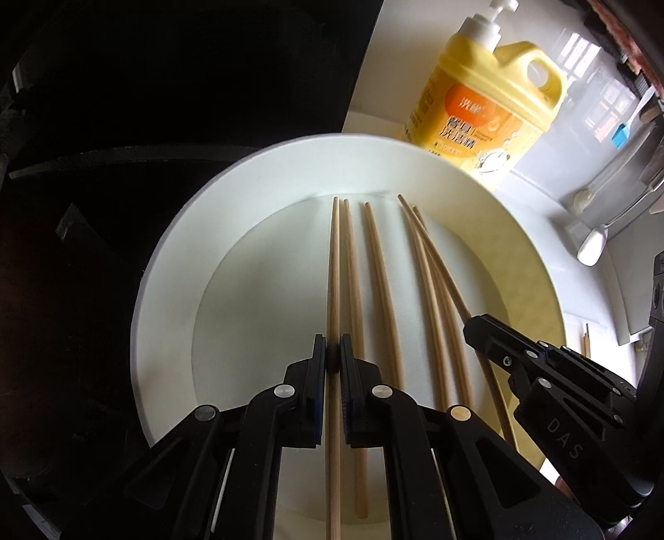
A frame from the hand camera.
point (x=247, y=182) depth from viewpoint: 145 mm
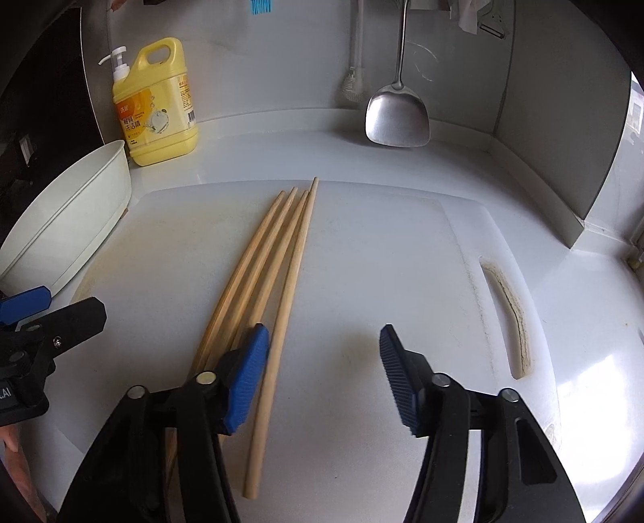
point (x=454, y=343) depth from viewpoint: 125 mm
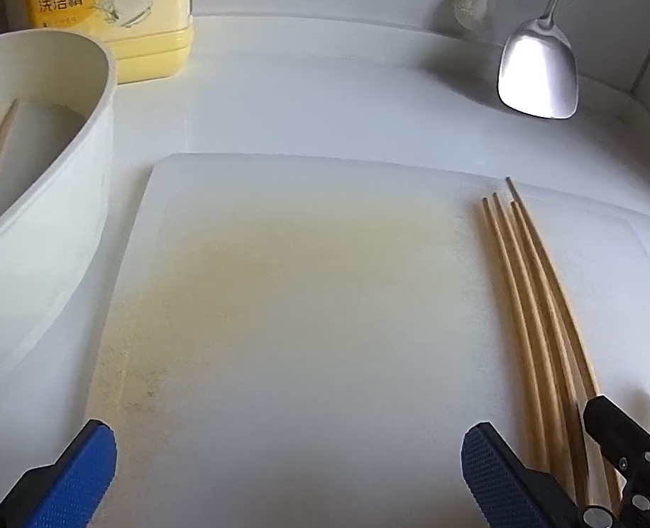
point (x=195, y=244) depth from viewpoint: 198 mm
